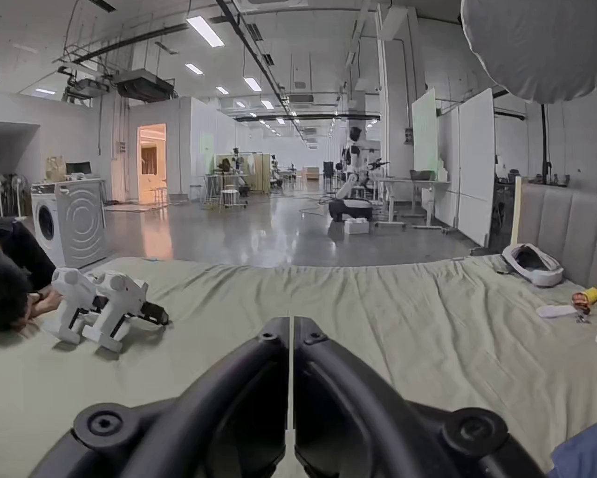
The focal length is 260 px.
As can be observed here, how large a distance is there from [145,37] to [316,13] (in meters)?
3.86

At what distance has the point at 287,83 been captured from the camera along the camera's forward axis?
700.3 centimetres

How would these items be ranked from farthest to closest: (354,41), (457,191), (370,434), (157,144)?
(157,144), (354,41), (457,191), (370,434)

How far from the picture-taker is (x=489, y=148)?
2.22m

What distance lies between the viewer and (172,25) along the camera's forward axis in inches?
140.64

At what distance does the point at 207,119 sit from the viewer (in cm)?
669.9

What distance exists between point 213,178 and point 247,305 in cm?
629.3

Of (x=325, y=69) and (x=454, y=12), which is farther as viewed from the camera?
(x=325, y=69)

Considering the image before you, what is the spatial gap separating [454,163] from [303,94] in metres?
5.22

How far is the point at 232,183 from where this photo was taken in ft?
20.98

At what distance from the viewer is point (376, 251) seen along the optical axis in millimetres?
2824

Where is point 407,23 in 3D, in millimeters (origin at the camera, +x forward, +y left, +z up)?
(4507, -2675, 5031)

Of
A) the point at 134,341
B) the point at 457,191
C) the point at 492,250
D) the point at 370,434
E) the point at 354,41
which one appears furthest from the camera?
the point at 354,41

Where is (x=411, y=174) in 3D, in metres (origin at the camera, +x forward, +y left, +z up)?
(3.651, -1.703, 0.929)

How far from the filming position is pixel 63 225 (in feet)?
5.54

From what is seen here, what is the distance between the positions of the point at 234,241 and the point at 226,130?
5.01 m

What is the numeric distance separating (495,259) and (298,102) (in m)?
7.19

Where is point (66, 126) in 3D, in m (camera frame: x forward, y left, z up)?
(4.439, 5.772, 2.585)

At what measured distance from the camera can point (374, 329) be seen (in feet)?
2.08

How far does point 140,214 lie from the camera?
4.99 m

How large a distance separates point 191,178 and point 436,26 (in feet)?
24.51

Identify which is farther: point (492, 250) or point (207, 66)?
point (207, 66)

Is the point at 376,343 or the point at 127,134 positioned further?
the point at 127,134
